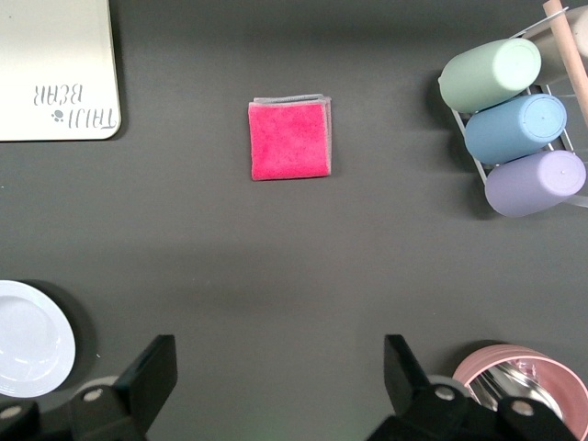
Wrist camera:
Which direction, up or down in its own view, must the hand go to point right at the pink cloth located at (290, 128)?
up

Q: lateral offset of the pink cloth from the end effector's fingertips. Measure in centimeters.
0.5 centimeters to the right

Moving forward 20 centimeters along where it's aimed, does the hand stay short of the pink cloth? True or false?
true

